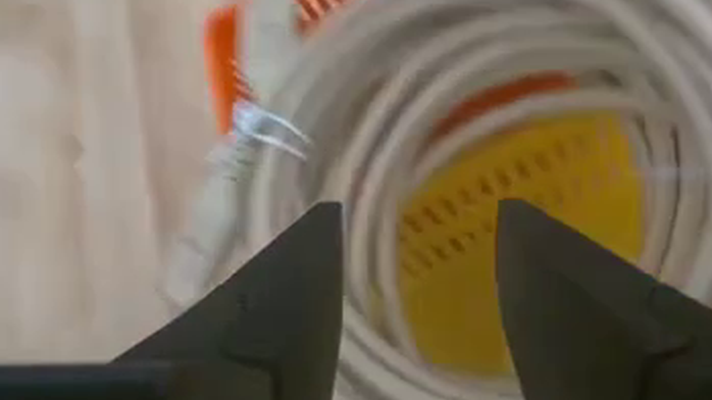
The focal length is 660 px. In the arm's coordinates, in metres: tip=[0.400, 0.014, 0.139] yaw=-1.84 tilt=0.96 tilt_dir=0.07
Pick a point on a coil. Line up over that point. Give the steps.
Coil: at (572, 131)
Where the gripper would land: (579, 366)
Offset right in the image ~ 0.016 m
Offset up in the image ~ 0.061 m
Image right, in the arm's axes = (cos(yaw), sin(yaw)) = (cos(-1.84), sin(-1.84)) = (-0.266, -0.964)
Image up, in the arm's axes = (-sin(yaw), cos(yaw)) = (0.964, -0.266)
Move = offset right * image right + offset up * image up = 0.016 * (-0.266, -0.964) + 0.061 * (0.964, -0.266) = (0.055, -0.032) m
Goal = tip + move = (0.400, 0.014) + (0.055, -0.032) = (0.455, -0.018) m
Length of the move = sqrt(0.055**2 + (-0.032)**2) = 0.064 m
Lined up already (within 0.02 m)? 0.064 >= 0.02, so no
